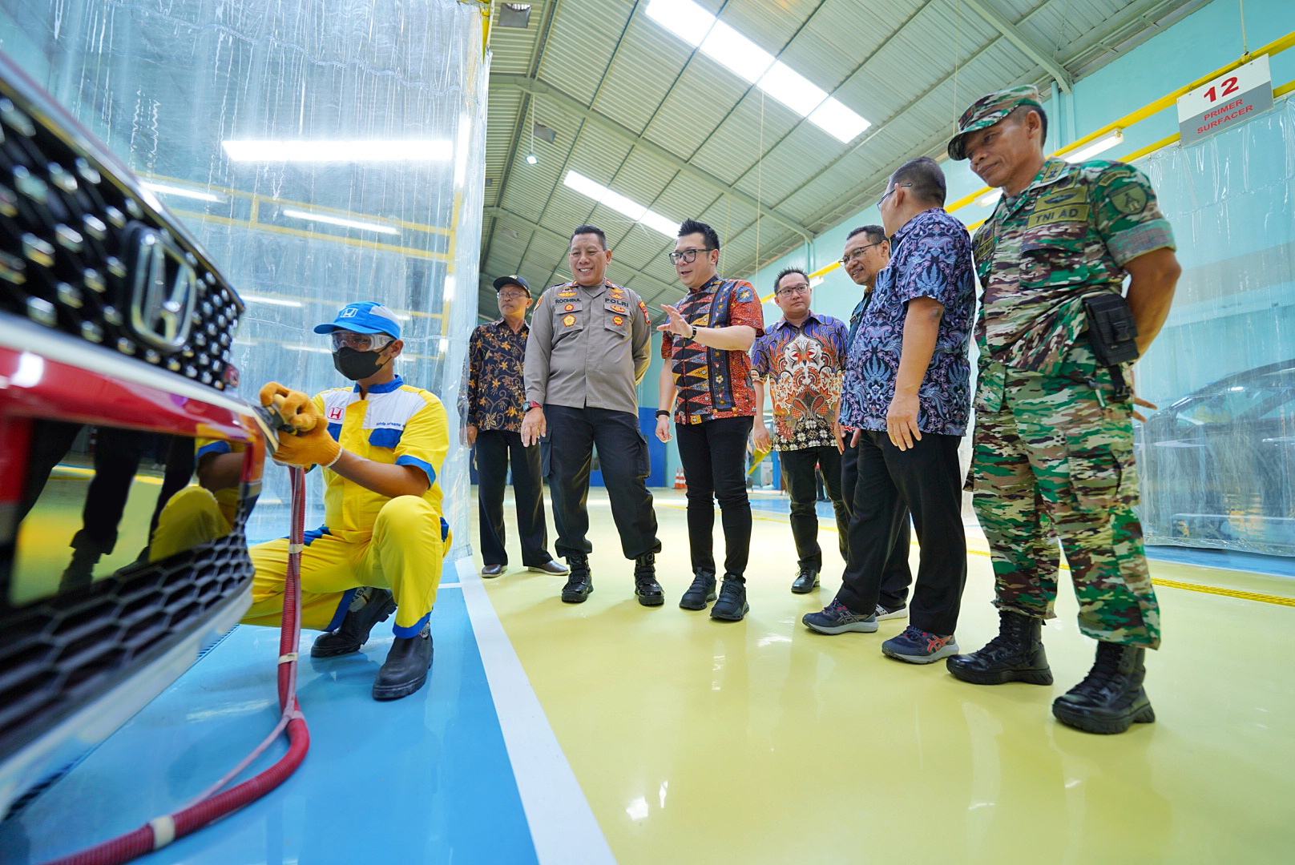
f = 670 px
Please tell me whether the camouflage cap at pixel (991,113) or the orange work glove at pixel (306,426) is farther from the camera.

The camouflage cap is the farther one.

The blue baseball cap at pixel (364,319) is how far from the camera? Measure in feet. No need to be exact.

That's 6 feet.

What depth does the camera see the black work boot at pixel (1006,654) at? Measure in feet. No need to be exact.

The depth is 6 feet.

What's the distance from my viewpoint to pixel (1025,652)? Measure in feet. No need to be exact.

Its depth is about 6 feet.

